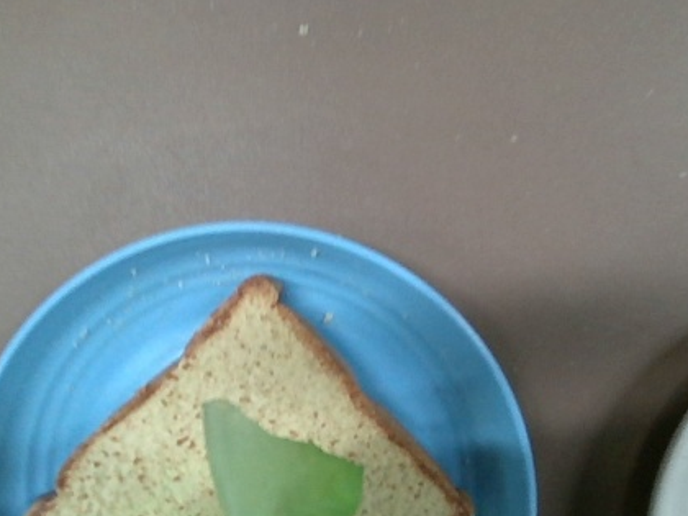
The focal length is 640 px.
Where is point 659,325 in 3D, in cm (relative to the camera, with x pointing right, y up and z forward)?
(12.0, -2.6, 23.9)

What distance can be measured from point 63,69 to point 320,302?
0.131 metres

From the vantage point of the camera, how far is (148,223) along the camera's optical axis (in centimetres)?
24.1

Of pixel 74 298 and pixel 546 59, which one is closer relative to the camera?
pixel 74 298

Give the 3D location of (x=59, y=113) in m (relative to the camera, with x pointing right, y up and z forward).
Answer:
(-0.107, 0.054, 0.240)

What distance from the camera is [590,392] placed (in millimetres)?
239

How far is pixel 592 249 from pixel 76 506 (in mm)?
209

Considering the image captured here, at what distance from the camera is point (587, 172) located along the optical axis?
0.788 ft

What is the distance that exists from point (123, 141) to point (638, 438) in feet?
0.742

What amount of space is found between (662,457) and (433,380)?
96 mm

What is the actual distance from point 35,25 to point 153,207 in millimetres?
81

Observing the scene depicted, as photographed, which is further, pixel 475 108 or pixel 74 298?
pixel 475 108

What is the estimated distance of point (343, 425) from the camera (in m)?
0.219

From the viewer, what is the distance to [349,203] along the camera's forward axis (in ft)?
0.790

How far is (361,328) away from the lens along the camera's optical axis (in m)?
0.230

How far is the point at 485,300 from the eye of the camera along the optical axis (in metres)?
0.241

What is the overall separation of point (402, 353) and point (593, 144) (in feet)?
0.349

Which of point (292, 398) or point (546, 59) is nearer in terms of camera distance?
point (292, 398)

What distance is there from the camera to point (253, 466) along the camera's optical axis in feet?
0.461

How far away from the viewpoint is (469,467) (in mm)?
229

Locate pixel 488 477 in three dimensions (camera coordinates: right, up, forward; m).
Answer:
(0.052, -0.079, 0.224)
